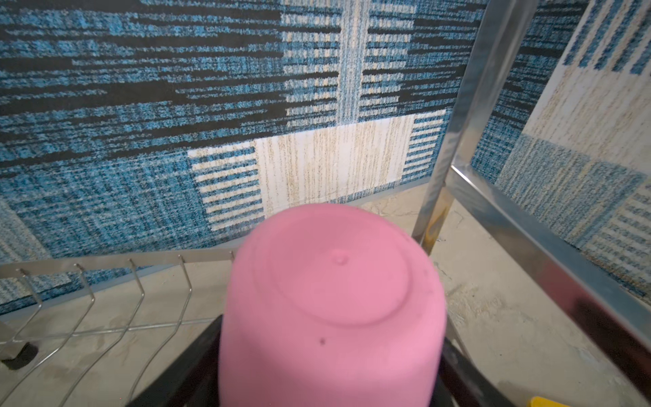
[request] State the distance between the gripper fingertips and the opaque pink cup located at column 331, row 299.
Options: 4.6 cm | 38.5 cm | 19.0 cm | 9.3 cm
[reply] 4.6 cm
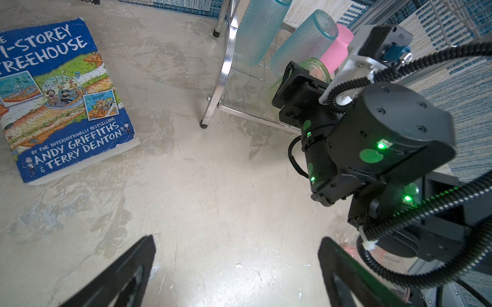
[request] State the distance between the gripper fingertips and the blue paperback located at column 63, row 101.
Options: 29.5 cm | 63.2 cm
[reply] 29.5 cm
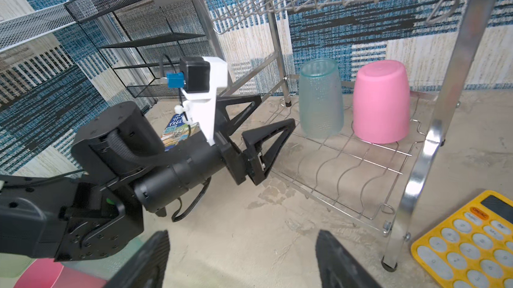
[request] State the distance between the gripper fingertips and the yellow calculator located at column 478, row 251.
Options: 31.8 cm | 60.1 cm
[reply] 31.8 cm
